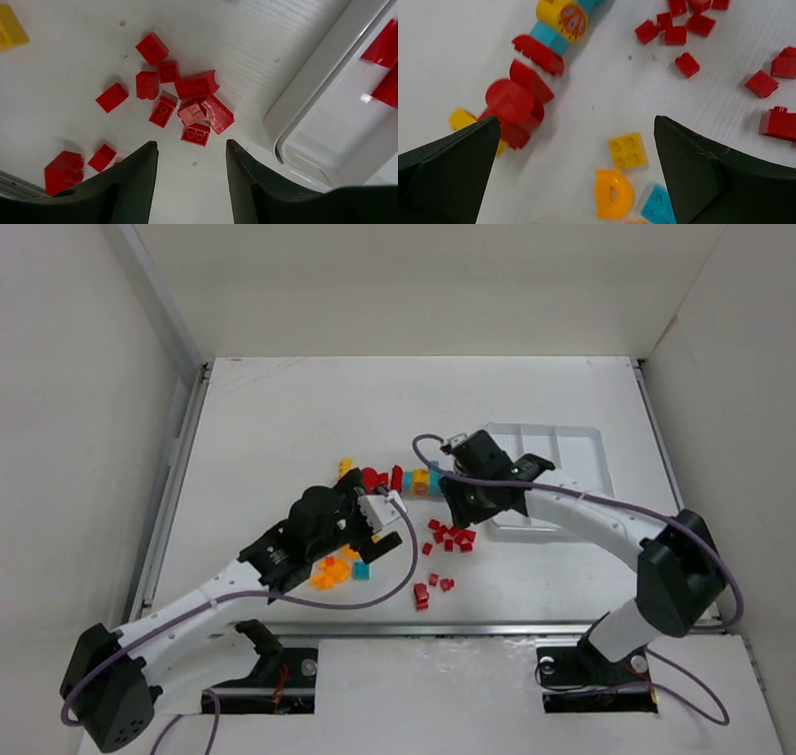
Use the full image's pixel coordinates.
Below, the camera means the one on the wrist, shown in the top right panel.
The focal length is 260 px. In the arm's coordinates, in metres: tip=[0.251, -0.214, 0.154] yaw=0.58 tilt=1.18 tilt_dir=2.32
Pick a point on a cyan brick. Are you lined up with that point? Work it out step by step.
Cyan brick: at (658, 208)
Spot straight below the gripper: (625, 138)
Error right in the picture ≈ 0.027 m
Error up in the picture ≈ -0.064 m
Picture right, in the arm's axes = (cos(yaw), sin(yaw)) = (cos(0.58), sin(0.58)) = (0.836, 0.548)
Picture up, in the arm's axes = (-sin(yaw), cos(yaw)) = (-0.548, 0.836)
Move = error right * picture right + error up * picture up = 0.027 * (0.836, 0.548) + (-0.064) * (-0.548, 0.836) = (0.058, -0.039) m
Goal = tip + move = (0.251, -0.214) + (0.058, -0.039) = (0.309, -0.253) m
Distance to move = sqrt(0.058^2 + (-0.039)^2) = 0.070 m
Lined up (within 0.02 m)? 0.070 >= 0.02, so no
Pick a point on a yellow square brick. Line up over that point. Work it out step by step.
Yellow square brick: at (628, 151)
Spot straight below the gripper: (625, 138)
Error right in the picture ≈ 0.003 m
Error up in the picture ≈ -0.012 m
Picture right, in the arm's axes = (cos(yaw), sin(yaw)) = (cos(0.58), sin(0.58)) = (0.836, 0.548)
Picture up, in the arm's axes = (-sin(yaw), cos(yaw)) = (-0.548, 0.836)
Move = error right * picture right + error up * picture up = 0.003 * (0.836, 0.548) + (-0.012) * (-0.548, 0.836) = (0.009, -0.008) m
Goal = tip + move = (0.251, -0.214) + (0.009, -0.008) = (0.260, -0.222) m
Distance to move = sqrt(0.009^2 + (-0.008)^2) = 0.012 m
Already lined up (within 0.02 m)? 0.012 < 0.02, so yes
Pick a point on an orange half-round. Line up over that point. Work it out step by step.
Orange half-round: at (613, 193)
Spot straight below the gripper: (625, 138)
Error right in the picture ≈ -0.020 m
Error up in the picture ≈ -0.054 m
Picture right, in the arm's axes = (cos(yaw), sin(yaw)) = (cos(0.58), sin(0.58)) = (0.836, 0.548)
Picture up, in the arm's axes = (-sin(yaw), cos(yaw)) = (-0.548, 0.836)
Move = error right * picture right + error up * picture up = -0.020 * (0.836, 0.548) + (-0.054) * (-0.548, 0.836) = (0.013, -0.056) m
Goal = tip + move = (0.251, -0.214) + (0.013, -0.056) = (0.264, -0.270) m
Distance to move = sqrt(0.013^2 + (-0.056)^2) = 0.057 m
Already lined up (within 0.02 m)? 0.057 >= 0.02, so no
